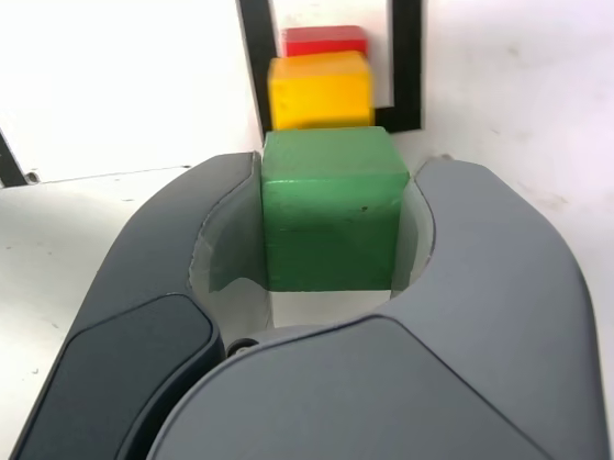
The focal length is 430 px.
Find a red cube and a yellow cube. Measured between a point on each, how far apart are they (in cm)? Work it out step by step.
Red cube: at (310, 40), depth ≈ 20.2 cm
Yellow cube: at (317, 89), depth ≈ 17.0 cm
Difference in the image plane ≈ 3.2 cm
Depth difference = 20.2 − 17.0 = 3.2 cm
Straight-line distance = √(difference in the image plane² + depth difference²) = √(3.2² + 3.2²) = 4.5 cm
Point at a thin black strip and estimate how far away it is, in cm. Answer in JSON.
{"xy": [10, 171], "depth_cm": 29.6}
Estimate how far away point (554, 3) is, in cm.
21.9
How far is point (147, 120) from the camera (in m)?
0.27
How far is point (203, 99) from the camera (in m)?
0.26
